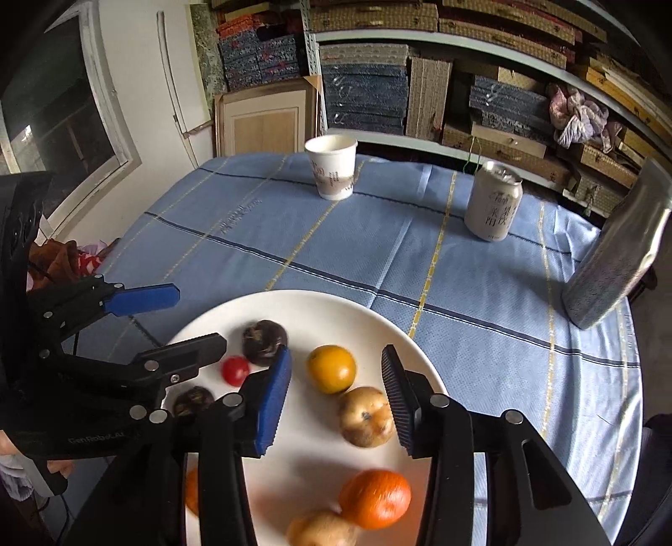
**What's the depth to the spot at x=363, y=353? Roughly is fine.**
around 21 centimeters

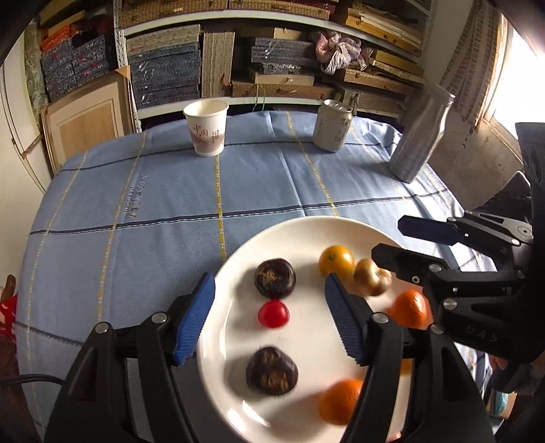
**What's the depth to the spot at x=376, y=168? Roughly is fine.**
around 37 centimeters

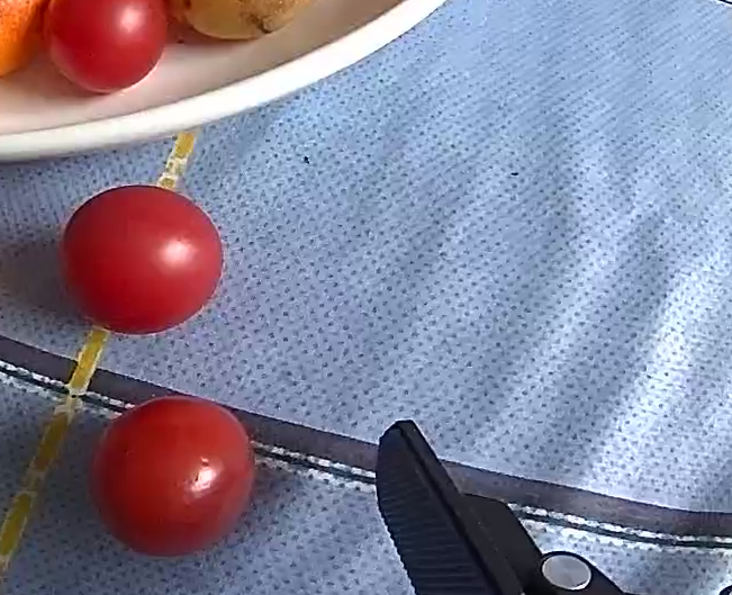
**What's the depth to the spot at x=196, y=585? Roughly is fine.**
around 13 centimeters

